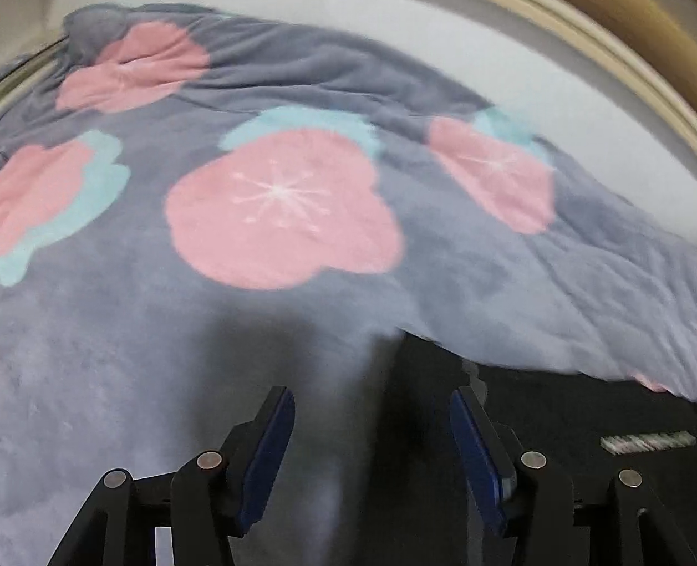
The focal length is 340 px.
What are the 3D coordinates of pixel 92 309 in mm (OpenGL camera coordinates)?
(-209, -19, -217)

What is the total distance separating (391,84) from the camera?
17.39 inches

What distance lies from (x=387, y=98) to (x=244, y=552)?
53.4 centimetres

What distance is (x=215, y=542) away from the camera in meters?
0.047

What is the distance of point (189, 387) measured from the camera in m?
0.208

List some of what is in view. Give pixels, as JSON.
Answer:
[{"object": "garment", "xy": [576, 424]}]

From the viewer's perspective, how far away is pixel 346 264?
0.294 meters

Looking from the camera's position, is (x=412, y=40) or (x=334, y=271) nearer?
(x=334, y=271)

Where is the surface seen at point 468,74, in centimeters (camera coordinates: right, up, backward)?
(19.4, 35.6, -46.9)

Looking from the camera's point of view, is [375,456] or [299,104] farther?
[299,104]

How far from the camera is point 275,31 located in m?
0.414

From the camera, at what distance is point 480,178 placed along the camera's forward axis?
0.409 m

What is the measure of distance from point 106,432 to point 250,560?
0.129m

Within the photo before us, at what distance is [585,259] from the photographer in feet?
1.325

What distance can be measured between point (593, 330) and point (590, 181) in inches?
11.93

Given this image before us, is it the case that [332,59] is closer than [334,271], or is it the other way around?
[334,271]

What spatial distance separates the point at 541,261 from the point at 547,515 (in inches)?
15.27

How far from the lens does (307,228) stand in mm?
302
